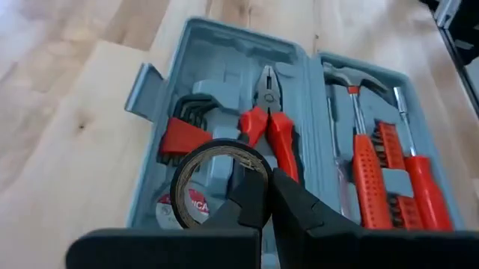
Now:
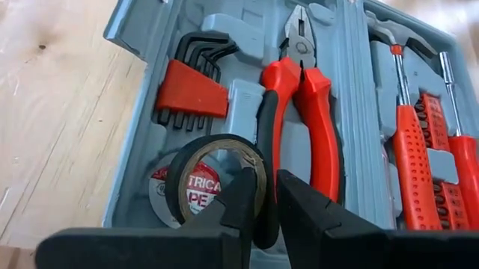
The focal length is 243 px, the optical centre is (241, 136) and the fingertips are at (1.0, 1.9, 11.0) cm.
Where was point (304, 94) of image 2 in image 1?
[272, 133]
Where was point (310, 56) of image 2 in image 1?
[276, 103]
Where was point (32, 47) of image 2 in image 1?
[75, 128]
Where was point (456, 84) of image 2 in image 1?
[409, 112]
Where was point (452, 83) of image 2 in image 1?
[406, 112]
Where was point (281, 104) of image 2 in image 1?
[251, 142]
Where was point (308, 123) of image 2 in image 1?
[277, 155]
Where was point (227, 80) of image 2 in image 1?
[212, 128]
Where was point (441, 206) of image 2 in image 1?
[399, 217]
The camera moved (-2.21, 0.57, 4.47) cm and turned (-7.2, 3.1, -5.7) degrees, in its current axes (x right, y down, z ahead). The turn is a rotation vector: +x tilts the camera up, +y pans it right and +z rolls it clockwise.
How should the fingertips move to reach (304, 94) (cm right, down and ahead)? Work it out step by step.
In image 1: (272, 133)
Lens distortion: small
Corrected for the turn = (272, 133) rotated by (7.2, -3.1, 5.7) degrees = (261, 105)
Disparity in x = 261 - 304 = -43 px
Pixels from centre = 261 - 241 = 20 px
Depth = (focal length × move right - pixels from centre × move ahead) / disparity = (243 × (-2.21) - 20 × 4.47) / (-43) = (-537.03 - 89.4) / (-43) = -626.43 / (-43) = 14.6 cm
Right of the camera = (x - centre x) × depth / focal length = (304 - 241) × 14.6 / 243 = 3.8 cm
Down from the camera = (y - centre y) × depth / focal length = (94 - 136) × 14.6 / 243 = -2.5 cm
From the fingertips = (right, down, depth) - fingertips = (3.8, -2.5, 14.6) - (1.0, 1.9, 11.0) = (2.8, -4.4, 3.6) cm
Is that point where the fingertips would close? no
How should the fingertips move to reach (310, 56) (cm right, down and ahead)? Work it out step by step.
In image 1: (276, 103)
Lens distortion: small
Corrected for the turn = (276, 103) rotated by (7.2, -3.1, 5.7) degrees = (268, 75)
Disparity in x = 268 - 310 = -42 px
Pixels from centre = 268 - 241 = 27 px
Depth = (focal length × move right - pixels from centre × move ahead) / disparity = (243 × (-2.21) - 27 × 4.47) / (-42) = (-537.03 - 120.69) / (-42) = -657.72 / (-42) = 15.7 cm
Right of the camera = (x - centre x) × depth / focal length = (310 - 241) × 15.7 / 243 = 4.5 cm
Down from the camera = (y - centre y) × depth / focal length = (56 - 136) × 15.7 / 243 = -5.2 cm
From the fingertips = (right, down, depth) - fingertips = (4.5, -5.2, 15.7) - (1.0, 1.9, 11.0) = (3.5, -7.1, 4.7) cm
Is that point where the fingertips would close? no
